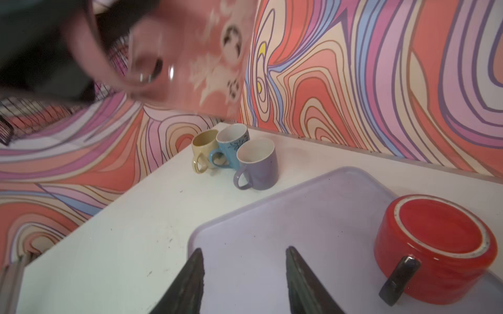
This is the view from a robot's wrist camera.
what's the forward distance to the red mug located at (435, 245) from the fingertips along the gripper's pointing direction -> 0.056 m
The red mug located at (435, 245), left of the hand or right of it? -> right
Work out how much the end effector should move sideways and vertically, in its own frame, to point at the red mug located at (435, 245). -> right 0.196 m, down 0.065 m
